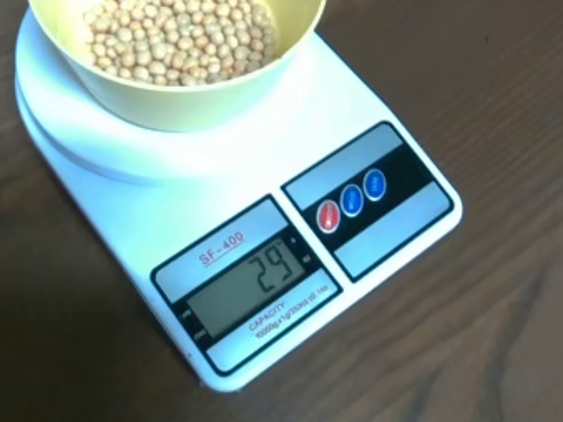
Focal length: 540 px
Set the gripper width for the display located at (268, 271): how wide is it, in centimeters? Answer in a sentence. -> To fit around the display located at (268, 271), the fingers should spread 2.0 cm.
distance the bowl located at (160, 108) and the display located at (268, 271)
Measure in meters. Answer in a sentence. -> Taking depth into account, the bowl located at (160, 108) and the display located at (268, 271) are 0.082 m apart.
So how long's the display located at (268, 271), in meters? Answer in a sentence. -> At its longest, the display located at (268, 271) measures roughly 0.051 m.
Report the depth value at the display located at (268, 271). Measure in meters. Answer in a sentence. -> The display located at (268, 271) is at a depth of 0.239 m.
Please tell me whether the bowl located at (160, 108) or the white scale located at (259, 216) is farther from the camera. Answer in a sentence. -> From the camera's viewpoint, the farther of the bowl located at (160, 108) and the white scale located at (259, 216) is the white scale.
